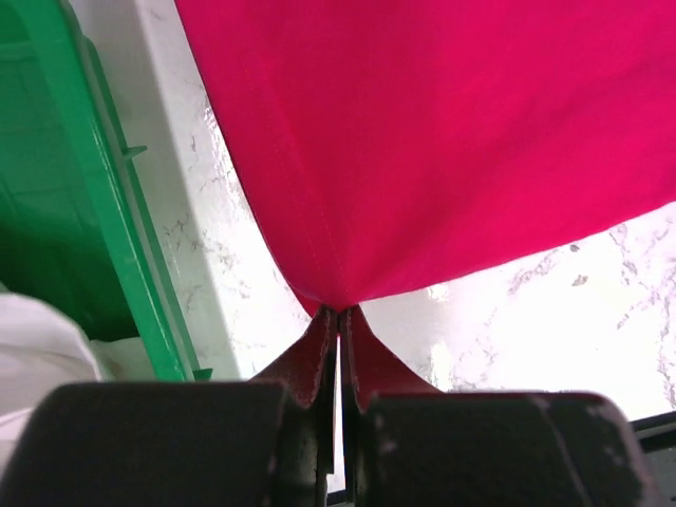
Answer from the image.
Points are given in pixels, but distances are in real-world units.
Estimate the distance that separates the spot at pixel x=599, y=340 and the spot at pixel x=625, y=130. 14.5 cm
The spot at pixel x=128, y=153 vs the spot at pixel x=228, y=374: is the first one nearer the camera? yes
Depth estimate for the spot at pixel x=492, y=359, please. 27.8 cm
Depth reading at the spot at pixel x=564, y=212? 23.1 cm
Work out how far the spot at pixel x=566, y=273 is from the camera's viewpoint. 26.0 cm
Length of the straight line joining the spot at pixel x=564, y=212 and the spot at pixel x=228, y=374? 21.7 cm
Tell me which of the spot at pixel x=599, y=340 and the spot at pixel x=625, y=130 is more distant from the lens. the spot at pixel x=599, y=340
